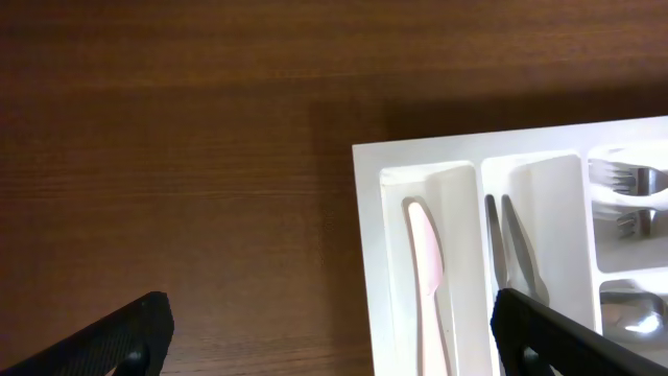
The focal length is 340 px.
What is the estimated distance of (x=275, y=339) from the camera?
0.301 m

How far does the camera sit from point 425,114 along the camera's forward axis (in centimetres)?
30.3

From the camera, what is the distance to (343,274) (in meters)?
0.302

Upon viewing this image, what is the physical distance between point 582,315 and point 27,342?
47.1 cm

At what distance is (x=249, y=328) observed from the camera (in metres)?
0.300

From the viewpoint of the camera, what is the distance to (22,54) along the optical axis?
0.294 meters

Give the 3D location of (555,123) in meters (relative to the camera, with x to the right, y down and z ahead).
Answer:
(0.201, -0.059, 0.305)

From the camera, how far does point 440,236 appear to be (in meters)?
0.302

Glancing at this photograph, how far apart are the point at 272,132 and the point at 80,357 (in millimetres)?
251

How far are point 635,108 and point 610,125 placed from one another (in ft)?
0.284

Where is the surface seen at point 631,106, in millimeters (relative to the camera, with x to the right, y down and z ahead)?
(272, -76, 307)

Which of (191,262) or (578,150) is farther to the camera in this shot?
(191,262)

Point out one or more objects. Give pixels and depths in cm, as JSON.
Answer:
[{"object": "tray", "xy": [367, 240], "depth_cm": 25.6}, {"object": "pink knife", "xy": [427, 273], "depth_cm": 30.3}]

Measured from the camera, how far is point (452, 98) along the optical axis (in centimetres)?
30.3

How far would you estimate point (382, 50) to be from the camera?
0.301 metres

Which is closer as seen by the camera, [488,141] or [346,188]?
[488,141]

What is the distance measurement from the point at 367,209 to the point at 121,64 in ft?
0.823
